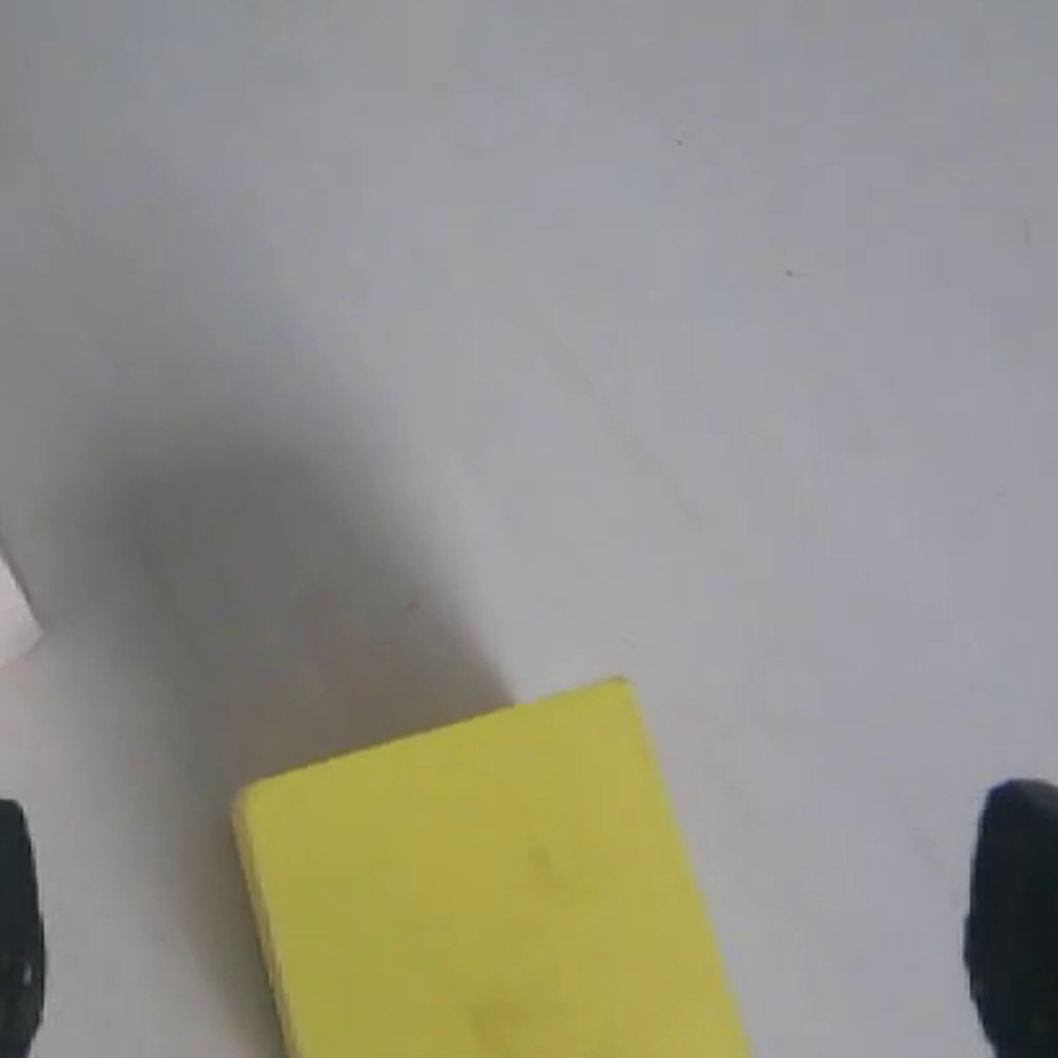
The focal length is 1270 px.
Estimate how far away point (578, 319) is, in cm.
27.8
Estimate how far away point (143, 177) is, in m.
0.27
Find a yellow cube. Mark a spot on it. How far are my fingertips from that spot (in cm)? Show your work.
Where the fingertips would meet: at (505, 886), depth ~ 12.0 cm
Yellow cube: at (497, 968), depth ~ 17.6 cm
Forward = object depth - fingertip depth = 17.6 - 12.0 = 5.6 cm
Right of the fingertips ~ 0.0 cm
Down from the fingertips ~ 2.7 cm
Distance = sqrt(forward**2 + right**2 + down**2) = sqrt(5.6**2 + 0.0**2 + 2.7**2) = 6.2 cm
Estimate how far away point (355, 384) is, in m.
0.26
